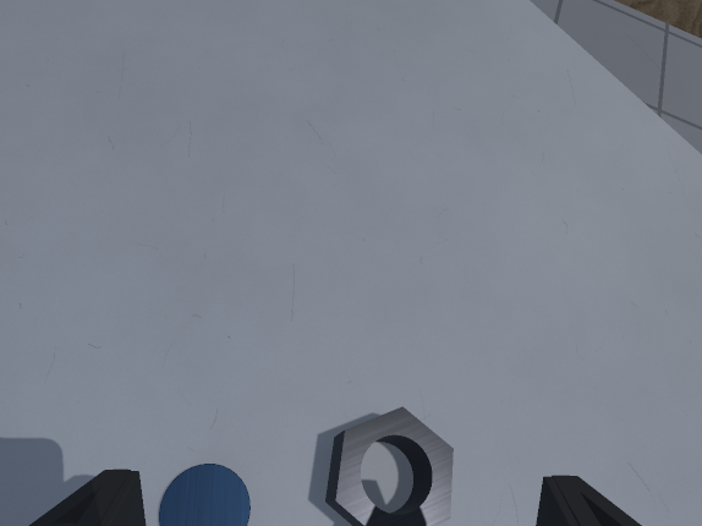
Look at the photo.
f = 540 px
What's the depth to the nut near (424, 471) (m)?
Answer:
Roughly 0.156 m
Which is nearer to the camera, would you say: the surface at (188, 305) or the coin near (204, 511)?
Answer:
The coin near (204, 511)
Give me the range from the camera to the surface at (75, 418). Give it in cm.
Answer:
Roughly 15.2 cm
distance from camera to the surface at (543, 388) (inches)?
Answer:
Roughly 7.4 in
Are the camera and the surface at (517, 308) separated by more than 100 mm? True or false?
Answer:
True
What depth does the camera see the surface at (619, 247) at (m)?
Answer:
Roughly 0.220 m
